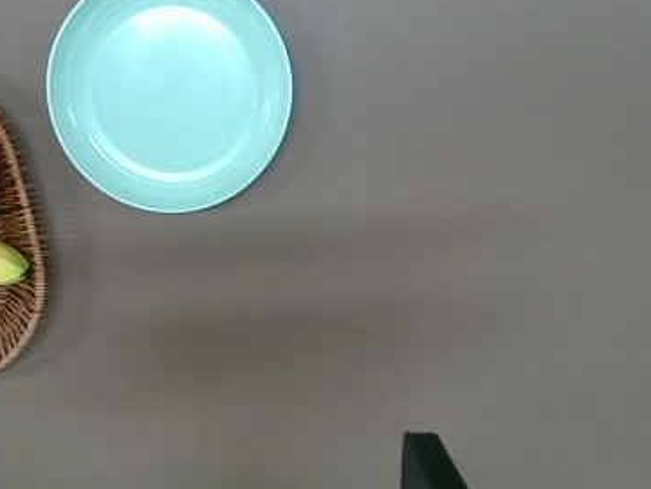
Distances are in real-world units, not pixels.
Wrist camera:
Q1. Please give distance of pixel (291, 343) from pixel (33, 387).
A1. 237 millimeters.

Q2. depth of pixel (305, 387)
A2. 636 millimeters.

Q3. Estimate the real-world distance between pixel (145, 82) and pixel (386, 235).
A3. 240 millimeters.

